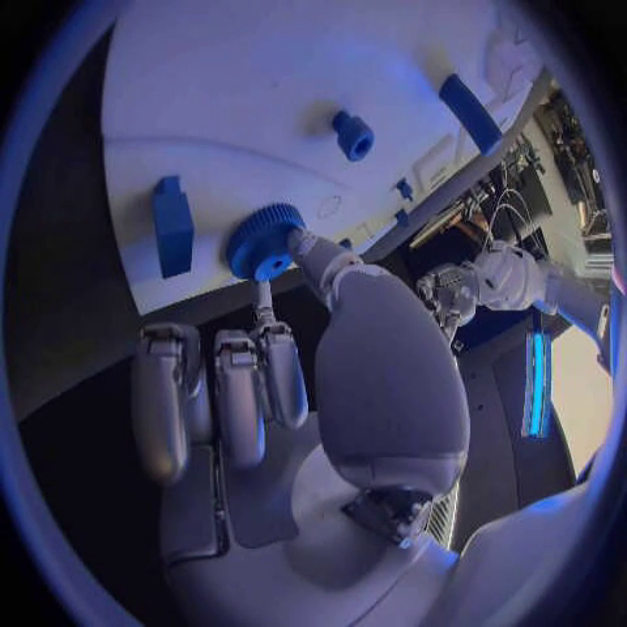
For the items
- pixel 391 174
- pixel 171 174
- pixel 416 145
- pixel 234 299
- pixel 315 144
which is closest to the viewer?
pixel 171 174

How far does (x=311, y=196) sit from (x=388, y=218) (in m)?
0.205

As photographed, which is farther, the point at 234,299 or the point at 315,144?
the point at 234,299

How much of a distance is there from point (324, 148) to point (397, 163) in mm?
96

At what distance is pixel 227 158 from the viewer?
2.12 inches

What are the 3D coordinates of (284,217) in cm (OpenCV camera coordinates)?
(-1.5, -4.8, 10.3)

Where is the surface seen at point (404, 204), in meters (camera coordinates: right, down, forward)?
(0.150, -0.137, 0.233)

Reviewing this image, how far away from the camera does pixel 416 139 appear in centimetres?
9.6

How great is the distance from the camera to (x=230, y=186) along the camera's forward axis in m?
0.069

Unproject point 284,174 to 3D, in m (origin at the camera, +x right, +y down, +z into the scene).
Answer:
(-0.012, -0.056, 0.079)

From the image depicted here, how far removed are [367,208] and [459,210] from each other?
158.2 cm

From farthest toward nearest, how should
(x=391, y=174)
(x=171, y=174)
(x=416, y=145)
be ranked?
(x=391, y=174) → (x=416, y=145) → (x=171, y=174)

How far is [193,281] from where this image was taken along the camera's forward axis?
11.4 centimetres

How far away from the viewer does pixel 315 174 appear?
0.090 meters

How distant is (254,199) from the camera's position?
3.36 inches

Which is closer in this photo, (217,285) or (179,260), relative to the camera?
(179,260)

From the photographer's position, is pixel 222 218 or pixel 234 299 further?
pixel 234 299

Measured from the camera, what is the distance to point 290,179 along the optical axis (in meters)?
0.085

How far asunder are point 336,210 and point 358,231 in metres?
0.100

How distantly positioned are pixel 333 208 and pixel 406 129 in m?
0.077

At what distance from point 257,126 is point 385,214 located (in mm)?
237

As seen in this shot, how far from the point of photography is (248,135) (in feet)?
0.157

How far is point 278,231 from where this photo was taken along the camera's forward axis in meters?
0.110
